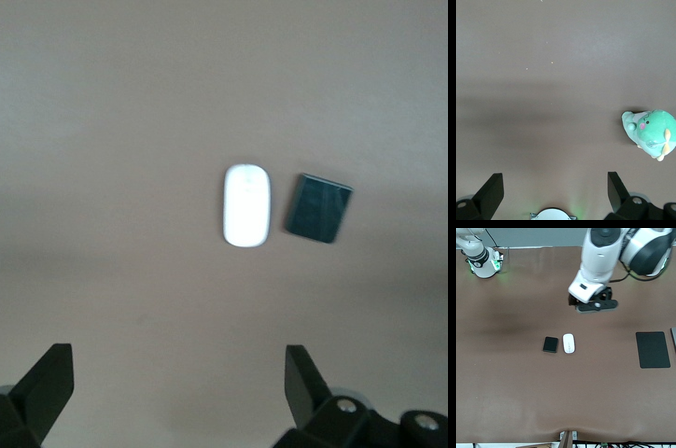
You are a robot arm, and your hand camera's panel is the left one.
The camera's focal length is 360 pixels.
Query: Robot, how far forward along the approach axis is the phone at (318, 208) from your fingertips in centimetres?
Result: 33.9
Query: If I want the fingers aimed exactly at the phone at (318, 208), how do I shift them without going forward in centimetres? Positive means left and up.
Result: (-17.1, 5.9)
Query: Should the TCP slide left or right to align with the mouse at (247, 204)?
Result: right
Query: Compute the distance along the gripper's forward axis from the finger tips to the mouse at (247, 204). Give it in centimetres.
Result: 33.0
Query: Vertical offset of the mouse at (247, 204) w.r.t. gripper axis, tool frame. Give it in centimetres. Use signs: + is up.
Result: 6.5
